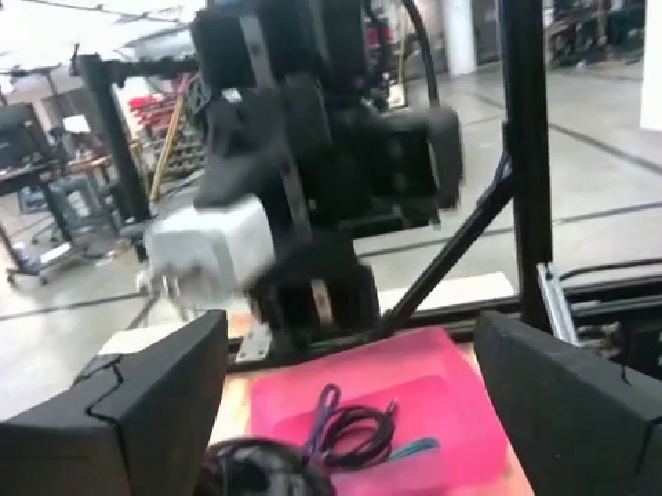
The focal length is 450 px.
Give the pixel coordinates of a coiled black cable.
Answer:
(360, 430)

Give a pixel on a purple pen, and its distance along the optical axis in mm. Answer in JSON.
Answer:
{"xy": [326, 412], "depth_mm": 551}

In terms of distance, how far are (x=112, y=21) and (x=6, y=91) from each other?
124.6 centimetres

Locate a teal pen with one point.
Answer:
(410, 451)

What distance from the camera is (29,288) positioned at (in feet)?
11.948

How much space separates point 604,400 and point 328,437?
1.638 feet

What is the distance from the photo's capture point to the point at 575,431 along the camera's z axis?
0.242 ft

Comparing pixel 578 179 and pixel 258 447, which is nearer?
pixel 258 447

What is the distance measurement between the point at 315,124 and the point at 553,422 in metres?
0.154

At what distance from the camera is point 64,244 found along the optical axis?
13.586 feet

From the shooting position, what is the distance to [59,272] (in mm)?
3875

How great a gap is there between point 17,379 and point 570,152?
13.778 feet

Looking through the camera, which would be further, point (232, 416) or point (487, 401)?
point (232, 416)

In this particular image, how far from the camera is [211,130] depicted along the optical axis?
203 mm

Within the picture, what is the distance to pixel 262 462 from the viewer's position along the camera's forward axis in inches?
11.20

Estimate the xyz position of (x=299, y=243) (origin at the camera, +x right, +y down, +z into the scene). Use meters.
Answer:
(-0.015, -0.002, 0.216)

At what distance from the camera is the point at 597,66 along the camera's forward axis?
5541 mm

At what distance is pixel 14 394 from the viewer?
228.2 centimetres

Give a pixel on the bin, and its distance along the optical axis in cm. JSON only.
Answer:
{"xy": [421, 372], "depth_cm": 59.7}

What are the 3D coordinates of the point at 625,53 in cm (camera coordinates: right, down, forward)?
(337.2, -224.0, 523.3)

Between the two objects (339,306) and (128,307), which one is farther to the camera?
(128,307)
